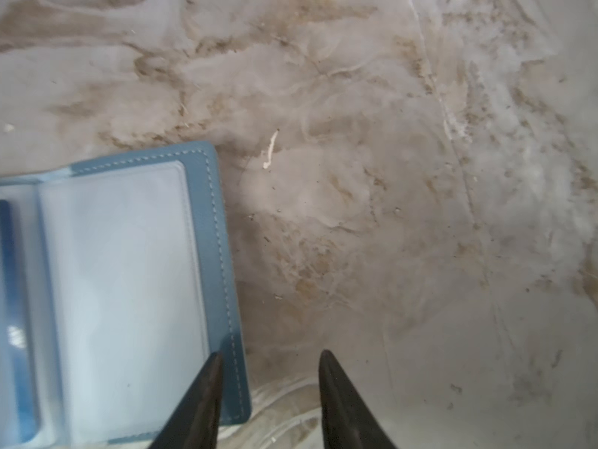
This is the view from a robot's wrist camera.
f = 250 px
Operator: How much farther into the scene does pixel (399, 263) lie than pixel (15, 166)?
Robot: About 0.050 m further away.
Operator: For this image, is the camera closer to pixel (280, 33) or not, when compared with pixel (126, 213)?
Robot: no
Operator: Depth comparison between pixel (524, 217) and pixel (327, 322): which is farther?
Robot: It's pixel (524, 217).
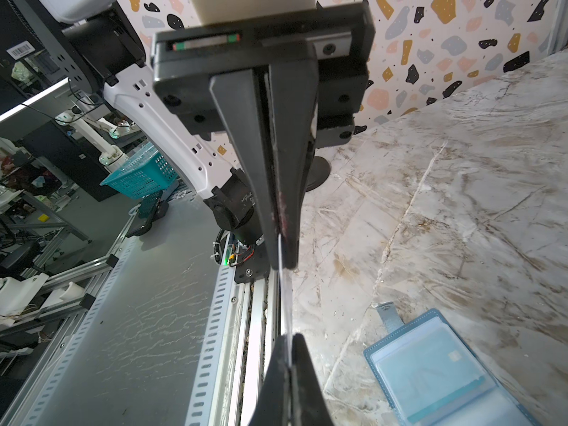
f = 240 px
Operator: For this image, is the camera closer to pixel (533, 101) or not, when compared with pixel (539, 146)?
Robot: no
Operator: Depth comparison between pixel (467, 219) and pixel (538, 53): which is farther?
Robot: It's pixel (538, 53).
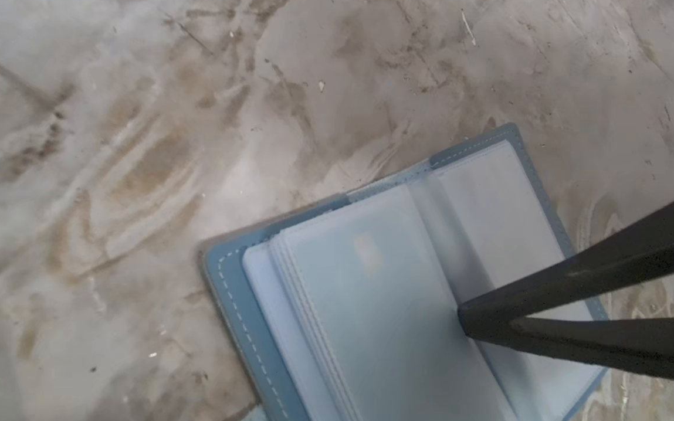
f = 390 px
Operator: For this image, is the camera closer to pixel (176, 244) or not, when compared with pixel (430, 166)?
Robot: yes
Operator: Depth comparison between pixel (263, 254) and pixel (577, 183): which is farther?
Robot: It's pixel (577, 183).
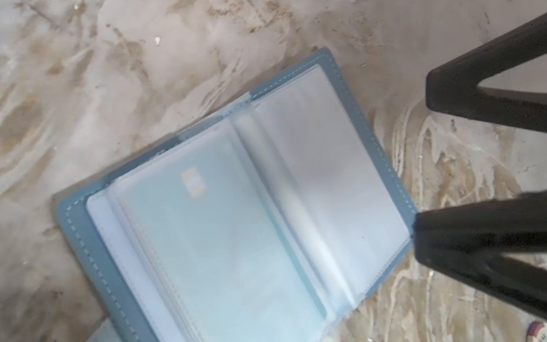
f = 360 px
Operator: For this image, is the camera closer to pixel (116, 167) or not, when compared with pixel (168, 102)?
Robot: yes
